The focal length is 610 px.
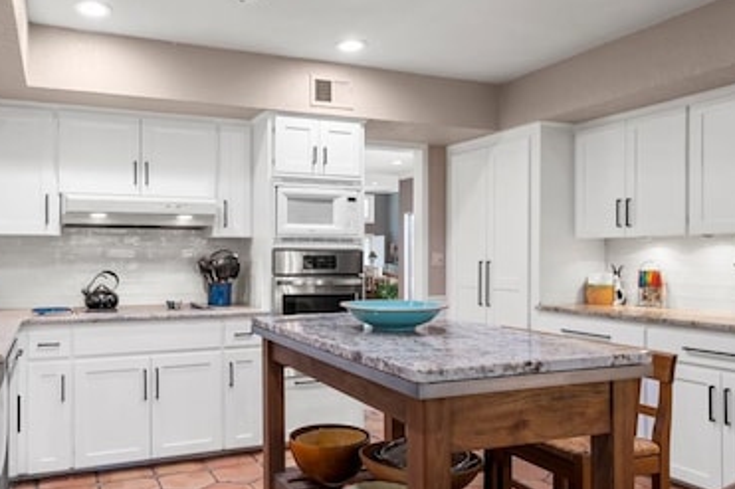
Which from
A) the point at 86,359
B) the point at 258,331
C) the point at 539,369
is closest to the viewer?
the point at 539,369

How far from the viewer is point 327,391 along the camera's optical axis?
156 inches

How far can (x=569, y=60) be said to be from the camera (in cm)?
417

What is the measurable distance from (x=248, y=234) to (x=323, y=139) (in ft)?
2.70

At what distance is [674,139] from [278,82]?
7.97 ft

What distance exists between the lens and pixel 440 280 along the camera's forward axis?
5.24 metres

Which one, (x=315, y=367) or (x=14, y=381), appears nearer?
(x=315, y=367)

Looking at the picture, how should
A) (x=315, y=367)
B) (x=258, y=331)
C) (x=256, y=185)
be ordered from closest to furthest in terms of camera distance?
(x=315, y=367)
(x=258, y=331)
(x=256, y=185)

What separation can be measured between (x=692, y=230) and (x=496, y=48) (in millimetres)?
1580

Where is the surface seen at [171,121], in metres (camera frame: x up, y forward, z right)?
(0.81, 3.88, -1.31)

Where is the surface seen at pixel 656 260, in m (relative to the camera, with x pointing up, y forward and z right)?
(-0.11, 4.41, 1.92)

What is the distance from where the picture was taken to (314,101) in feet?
13.1

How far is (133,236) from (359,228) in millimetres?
1569

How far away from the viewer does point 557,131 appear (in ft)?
14.7

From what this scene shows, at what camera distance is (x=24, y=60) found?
2.89 meters

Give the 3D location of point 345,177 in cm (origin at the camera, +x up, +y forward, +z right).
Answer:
(45, 413, -17)

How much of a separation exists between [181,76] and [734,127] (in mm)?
3117

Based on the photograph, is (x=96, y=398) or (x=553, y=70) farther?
(x=553, y=70)

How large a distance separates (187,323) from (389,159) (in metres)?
4.76

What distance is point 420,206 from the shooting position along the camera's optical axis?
5219 millimetres

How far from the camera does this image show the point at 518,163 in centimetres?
457

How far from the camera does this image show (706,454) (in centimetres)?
336

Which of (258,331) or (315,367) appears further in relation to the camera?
(258,331)
